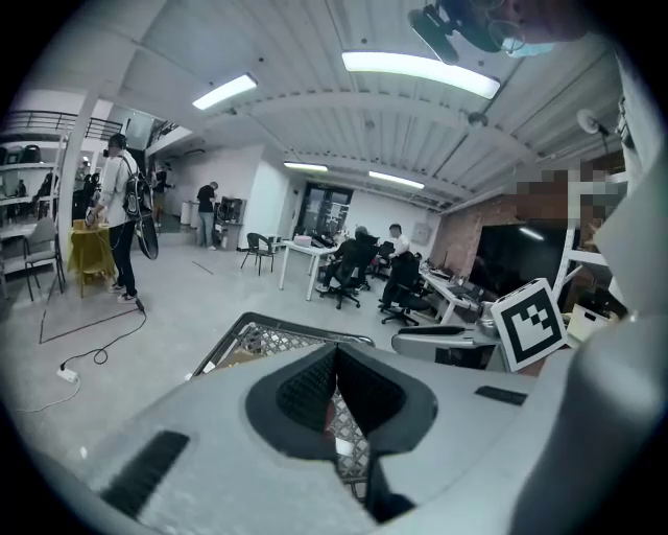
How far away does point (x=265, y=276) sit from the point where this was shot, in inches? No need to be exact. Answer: 107 in
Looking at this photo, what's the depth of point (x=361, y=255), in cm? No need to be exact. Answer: 217 cm
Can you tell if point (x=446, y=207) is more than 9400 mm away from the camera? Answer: nope
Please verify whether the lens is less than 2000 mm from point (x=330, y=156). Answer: nope
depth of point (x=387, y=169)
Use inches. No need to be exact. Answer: 126 in
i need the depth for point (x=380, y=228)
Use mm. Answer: 4628 mm
